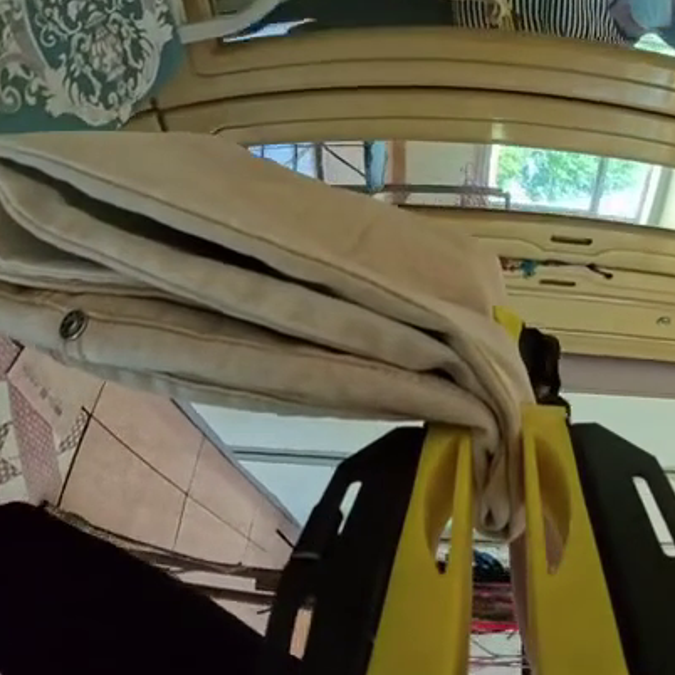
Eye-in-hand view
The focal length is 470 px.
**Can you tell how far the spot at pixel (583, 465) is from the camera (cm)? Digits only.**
8.5

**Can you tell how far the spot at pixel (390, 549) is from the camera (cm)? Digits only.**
7.8

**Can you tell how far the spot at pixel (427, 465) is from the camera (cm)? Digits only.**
9.7

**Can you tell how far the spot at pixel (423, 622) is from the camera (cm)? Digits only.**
6.4

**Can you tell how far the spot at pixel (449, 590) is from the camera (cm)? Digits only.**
6.9

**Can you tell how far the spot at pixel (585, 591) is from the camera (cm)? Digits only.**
6.0

